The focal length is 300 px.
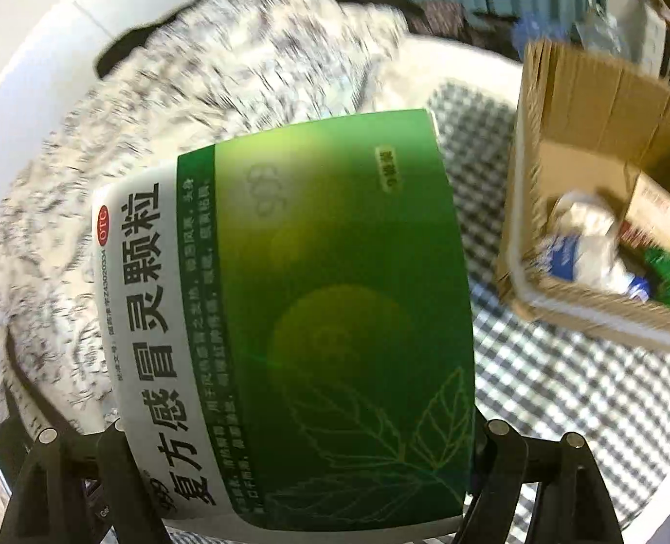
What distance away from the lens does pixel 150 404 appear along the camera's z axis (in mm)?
56

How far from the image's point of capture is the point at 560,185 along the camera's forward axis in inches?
9.93

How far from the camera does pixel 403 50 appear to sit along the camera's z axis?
0.336m

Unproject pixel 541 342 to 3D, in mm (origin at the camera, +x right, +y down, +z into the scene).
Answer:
(202, 66, 233)

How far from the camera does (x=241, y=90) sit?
318mm

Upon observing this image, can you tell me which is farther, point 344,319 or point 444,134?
point 444,134

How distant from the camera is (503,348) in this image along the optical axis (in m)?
0.249

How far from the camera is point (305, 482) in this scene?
53 millimetres

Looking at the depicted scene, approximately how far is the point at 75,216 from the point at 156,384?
1.306 feet

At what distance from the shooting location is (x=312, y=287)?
54 millimetres

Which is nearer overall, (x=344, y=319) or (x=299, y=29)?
(x=344, y=319)

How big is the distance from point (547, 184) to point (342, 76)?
0.916ft

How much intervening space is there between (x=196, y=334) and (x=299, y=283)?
0.079ft

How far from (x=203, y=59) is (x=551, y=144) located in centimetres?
49.3

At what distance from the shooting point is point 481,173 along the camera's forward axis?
1.009 feet

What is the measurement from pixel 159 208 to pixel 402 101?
38.0cm

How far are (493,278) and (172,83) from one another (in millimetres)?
501

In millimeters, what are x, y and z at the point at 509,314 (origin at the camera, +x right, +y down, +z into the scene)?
(173, 40, 257)

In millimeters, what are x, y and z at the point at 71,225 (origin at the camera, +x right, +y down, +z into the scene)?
(-350, -67, 279)

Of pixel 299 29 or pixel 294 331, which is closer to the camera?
pixel 294 331

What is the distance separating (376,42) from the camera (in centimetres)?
32.3
